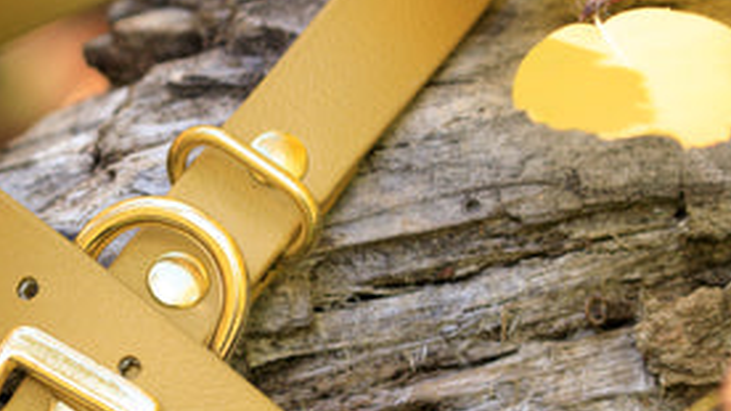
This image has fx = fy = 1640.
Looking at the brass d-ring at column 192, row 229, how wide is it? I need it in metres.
About 0.023 metres.
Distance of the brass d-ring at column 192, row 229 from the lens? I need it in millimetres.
About 235 millimetres.
